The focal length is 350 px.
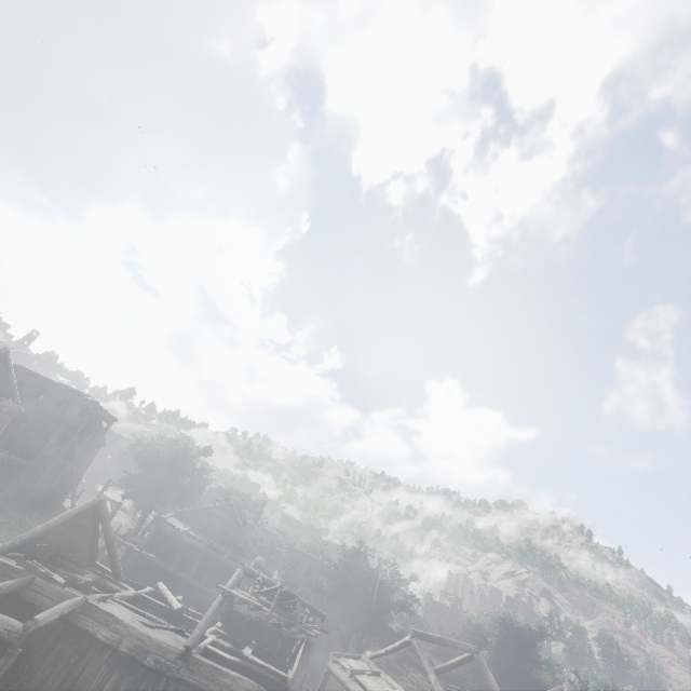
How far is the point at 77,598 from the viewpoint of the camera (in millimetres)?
13531

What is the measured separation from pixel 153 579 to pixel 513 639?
3489 cm

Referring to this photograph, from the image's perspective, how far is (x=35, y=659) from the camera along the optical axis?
12.5m

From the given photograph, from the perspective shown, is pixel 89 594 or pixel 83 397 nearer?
pixel 89 594

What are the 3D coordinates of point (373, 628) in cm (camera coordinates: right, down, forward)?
(255, 2620, 3194)

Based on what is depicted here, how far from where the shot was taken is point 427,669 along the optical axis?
738 inches

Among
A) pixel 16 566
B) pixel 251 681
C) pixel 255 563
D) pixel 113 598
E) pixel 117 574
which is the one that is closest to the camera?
pixel 251 681

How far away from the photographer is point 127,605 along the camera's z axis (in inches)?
619

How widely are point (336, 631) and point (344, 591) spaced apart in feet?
15.6

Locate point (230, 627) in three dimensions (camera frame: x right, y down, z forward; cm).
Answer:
(-683, 1677, 2052)

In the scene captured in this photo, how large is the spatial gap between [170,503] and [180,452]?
6.54m

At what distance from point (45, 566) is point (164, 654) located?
7.14m

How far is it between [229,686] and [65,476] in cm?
3364

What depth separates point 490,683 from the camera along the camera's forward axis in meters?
20.0

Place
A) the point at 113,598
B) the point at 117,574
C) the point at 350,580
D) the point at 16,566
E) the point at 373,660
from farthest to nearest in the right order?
1. the point at 350,580
2. the point at 373,660
3. the point at 117,574
4. the point at 113,598
5. the point at 16,566

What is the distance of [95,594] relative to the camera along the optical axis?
50.6ft

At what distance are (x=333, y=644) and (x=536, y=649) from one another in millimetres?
19487

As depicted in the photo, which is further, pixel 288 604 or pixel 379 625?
pixel 379 625

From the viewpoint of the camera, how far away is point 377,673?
68.8 ft

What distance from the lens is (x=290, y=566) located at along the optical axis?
38.8 meters

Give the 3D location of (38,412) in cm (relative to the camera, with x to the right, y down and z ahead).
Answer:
(-2764, 607, 3109)

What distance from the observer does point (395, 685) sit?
1986cm

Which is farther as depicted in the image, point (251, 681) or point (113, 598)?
point (113, 598)
